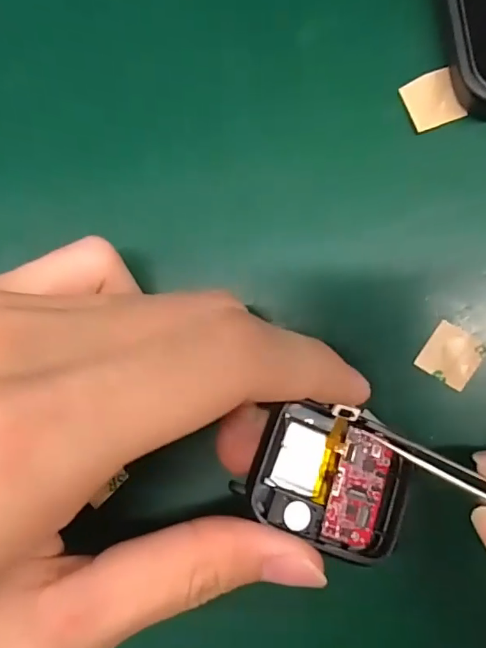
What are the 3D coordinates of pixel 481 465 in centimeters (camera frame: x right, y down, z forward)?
(5.9, 3.5, 11.9)

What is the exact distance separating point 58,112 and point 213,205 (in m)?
0.166

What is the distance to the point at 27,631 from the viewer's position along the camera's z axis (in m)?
0.097

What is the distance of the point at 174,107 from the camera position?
478mm

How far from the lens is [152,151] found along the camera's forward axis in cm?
47.6

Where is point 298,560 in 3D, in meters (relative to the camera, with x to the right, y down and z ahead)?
(0.013, 0.056, 0.112)

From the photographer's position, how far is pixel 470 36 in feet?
0.449

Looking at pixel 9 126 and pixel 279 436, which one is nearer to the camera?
pixel 279 436

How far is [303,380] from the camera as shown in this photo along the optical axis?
0.105 m

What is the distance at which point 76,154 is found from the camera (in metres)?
0.427

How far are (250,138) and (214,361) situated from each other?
46.0cm

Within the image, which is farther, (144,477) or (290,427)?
(144,477)

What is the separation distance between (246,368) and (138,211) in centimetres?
41.2

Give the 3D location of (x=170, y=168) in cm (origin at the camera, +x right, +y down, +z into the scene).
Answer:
(-7.2, -15.2, 48.7)

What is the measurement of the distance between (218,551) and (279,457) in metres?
0.028

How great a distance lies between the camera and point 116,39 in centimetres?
43.5

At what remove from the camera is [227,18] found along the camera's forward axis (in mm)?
474

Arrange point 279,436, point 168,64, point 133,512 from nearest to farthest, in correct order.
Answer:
1. point 279,436
2. point 133,512
3. point 168,64

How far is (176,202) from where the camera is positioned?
49.3 cm

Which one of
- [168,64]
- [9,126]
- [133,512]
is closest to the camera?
[133,512]

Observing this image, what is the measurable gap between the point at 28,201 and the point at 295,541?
14.48 inches

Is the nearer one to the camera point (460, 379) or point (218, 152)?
point (460, 379)

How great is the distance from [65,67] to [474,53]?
0.367 m
